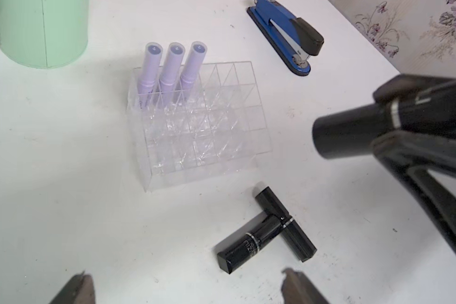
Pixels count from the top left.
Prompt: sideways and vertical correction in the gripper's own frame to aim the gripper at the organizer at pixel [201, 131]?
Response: right: 1.3 cm, down: 11.1 cm

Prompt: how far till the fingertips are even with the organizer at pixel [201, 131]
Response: about 27.3 cm

